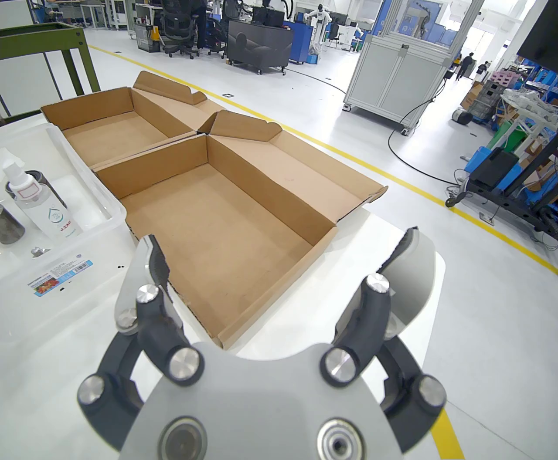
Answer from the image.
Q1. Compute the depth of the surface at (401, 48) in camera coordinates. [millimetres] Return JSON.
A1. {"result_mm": 2191}

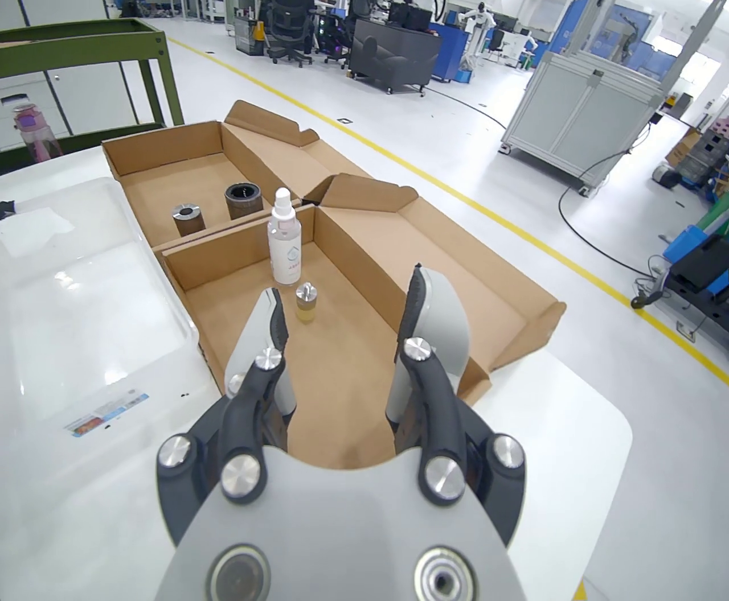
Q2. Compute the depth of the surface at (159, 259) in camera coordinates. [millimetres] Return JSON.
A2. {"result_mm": 317}

